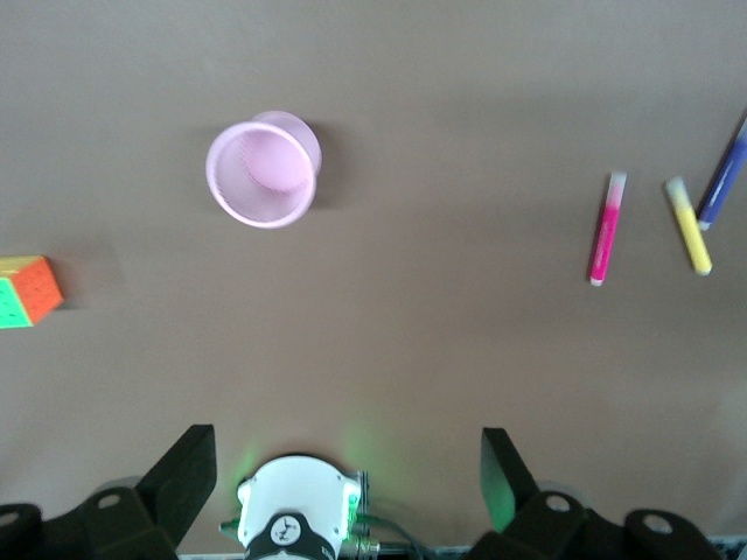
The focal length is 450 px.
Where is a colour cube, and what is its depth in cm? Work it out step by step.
Location: (26, 291)
Opposite edges: (32, 256), (32, 326)
Apparent size = 326 - 256 = 70 px
Physical size: about 8.0 cm
Distance from the camera = focal length * physical size / apparent size = 450 * 8.0 / 70 = 51.4 cm
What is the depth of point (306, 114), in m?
0.453
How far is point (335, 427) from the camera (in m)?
0.650
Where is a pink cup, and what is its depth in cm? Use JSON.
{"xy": [263, 172], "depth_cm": 47.2}
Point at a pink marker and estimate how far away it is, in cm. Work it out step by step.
Location: (607, 228)
Opposite edges: (594, 285), (620, 172)
Apparent size = sqrt((620 - 594)^2 + (285 - 172)^2) = 116 px
Physical size: about 13.3 cm
Distance from the camera = focal length * physical size / apparent size = 450 * 13.3 / 116 = 51.6 cm
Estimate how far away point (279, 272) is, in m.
0.533
